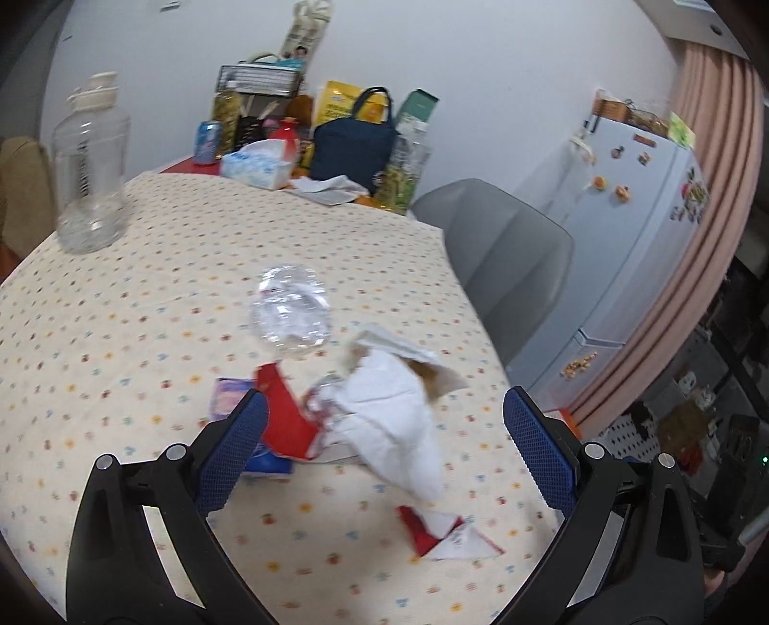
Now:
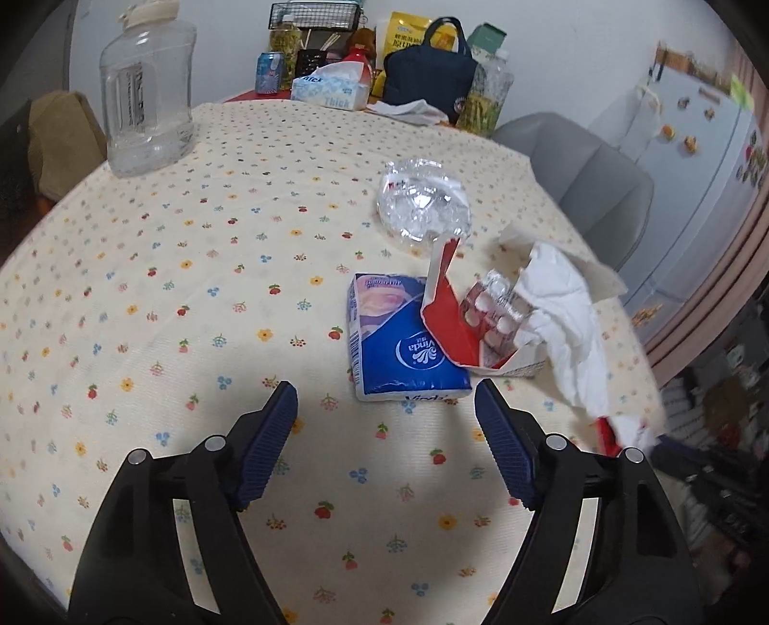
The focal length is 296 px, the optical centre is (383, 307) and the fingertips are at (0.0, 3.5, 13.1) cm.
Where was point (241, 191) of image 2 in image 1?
[154, 288]
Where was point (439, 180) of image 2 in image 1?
[305, 286]
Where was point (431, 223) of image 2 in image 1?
[294, 327]
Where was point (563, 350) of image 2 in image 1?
[378, 447]
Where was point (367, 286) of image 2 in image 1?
[222, 390]
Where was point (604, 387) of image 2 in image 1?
[438, 475]
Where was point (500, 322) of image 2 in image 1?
[328, 420]
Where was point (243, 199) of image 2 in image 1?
[153, 297]
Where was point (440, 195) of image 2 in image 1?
[304, 300]
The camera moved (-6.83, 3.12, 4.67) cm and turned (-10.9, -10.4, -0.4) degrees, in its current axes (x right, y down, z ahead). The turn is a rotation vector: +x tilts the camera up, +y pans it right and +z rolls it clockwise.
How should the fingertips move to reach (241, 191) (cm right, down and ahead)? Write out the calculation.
In image 1: (154, 288)
Lens distortion: too large to triangulate
Depth by eye: about 22.3 cm
Right of the camera: about -12.4 cm
Down from the camera: about -10.2 cm
Offset = (right, down, depth) - fingertips = (-12.4, -10.2, 22.3) - (0.0, 3.5, 13.1) = (-12.4, -13.7, 9.2) cm
Between the fingers? no
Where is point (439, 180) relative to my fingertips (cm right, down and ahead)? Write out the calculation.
In image 1: (305, 286)
Lens distortion: too large to triangulate
Depth by eye: about 22.1 cm
Right of the camera: about 4.5 cm
Down from the camera: about -10.3 cm
Offset = (right, down, depth) - fingertips = (4.5, -10.3, 22.1) - (0.0, 3.5, 13.1) = (4.5, -13.8, 9.0) cm
Between the fingers? no
